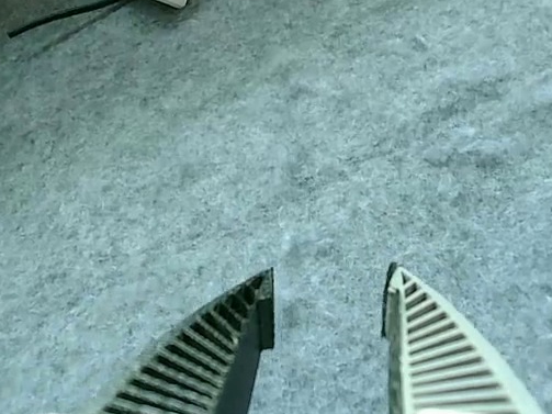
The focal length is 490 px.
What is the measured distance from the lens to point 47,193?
24.8cm

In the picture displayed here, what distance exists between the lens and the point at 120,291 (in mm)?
209

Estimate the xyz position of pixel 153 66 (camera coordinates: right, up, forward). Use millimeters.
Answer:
(-66, 75, 269)

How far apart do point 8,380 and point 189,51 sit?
176 millimetres

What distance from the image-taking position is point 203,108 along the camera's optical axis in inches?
9.61

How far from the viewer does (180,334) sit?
4.16 inches

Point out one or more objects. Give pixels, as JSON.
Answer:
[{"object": "black cord", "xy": [58, 15]}]

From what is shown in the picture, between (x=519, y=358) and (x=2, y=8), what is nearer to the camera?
(x=519, y=358)

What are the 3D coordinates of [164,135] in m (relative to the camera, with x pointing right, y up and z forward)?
(-0.054, 0.035, 0.243)

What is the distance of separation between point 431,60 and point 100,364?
0.19 metres

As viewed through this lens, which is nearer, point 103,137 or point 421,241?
point 421,241

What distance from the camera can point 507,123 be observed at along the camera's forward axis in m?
0.20

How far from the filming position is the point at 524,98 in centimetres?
19.8

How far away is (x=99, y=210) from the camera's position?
0.765 ft

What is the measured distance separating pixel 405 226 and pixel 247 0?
0.16 metres

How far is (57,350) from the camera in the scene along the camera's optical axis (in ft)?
0.67

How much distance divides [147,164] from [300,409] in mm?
132

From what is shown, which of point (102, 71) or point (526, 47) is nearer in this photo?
point (526, 47)
